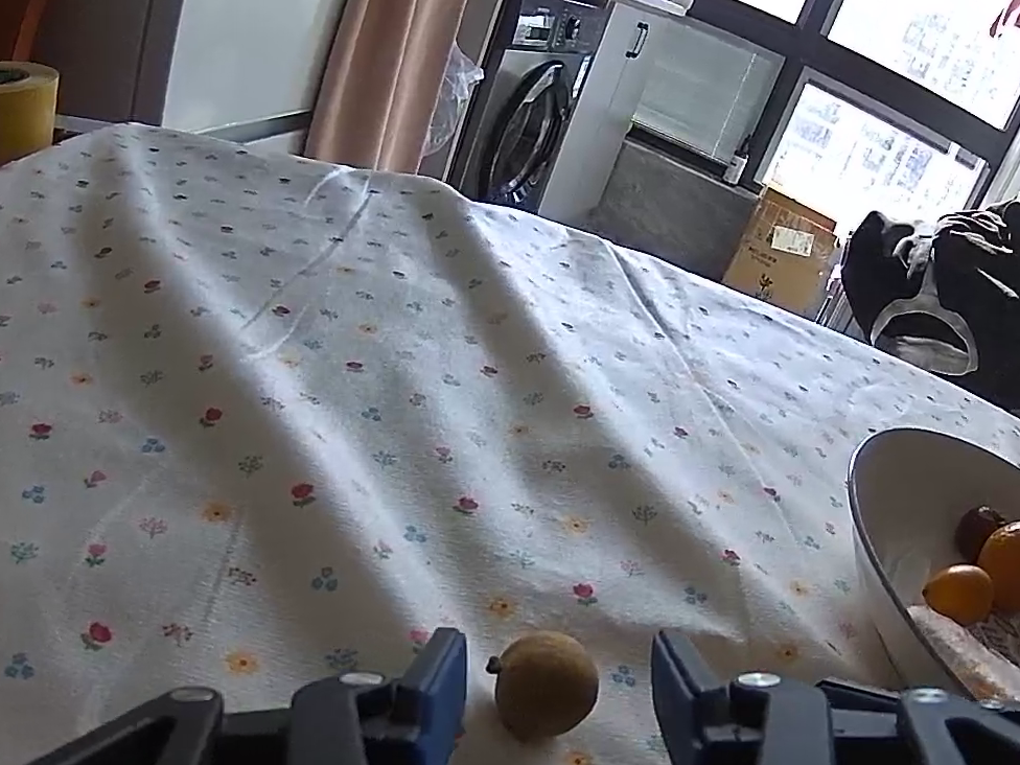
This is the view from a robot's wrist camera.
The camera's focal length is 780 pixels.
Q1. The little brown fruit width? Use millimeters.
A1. 26 mm

